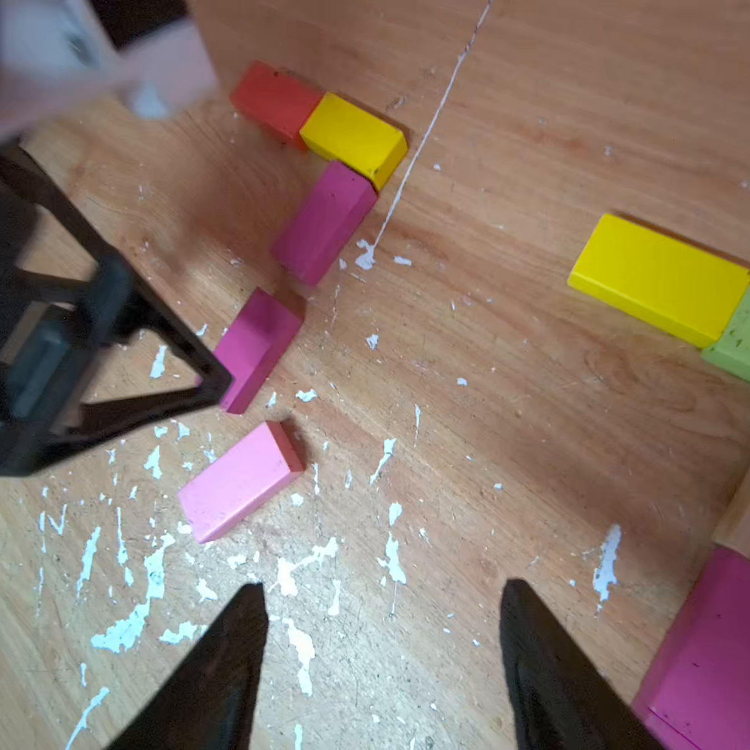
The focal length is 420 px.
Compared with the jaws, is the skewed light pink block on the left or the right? left
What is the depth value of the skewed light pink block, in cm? approx. 21.4 cm
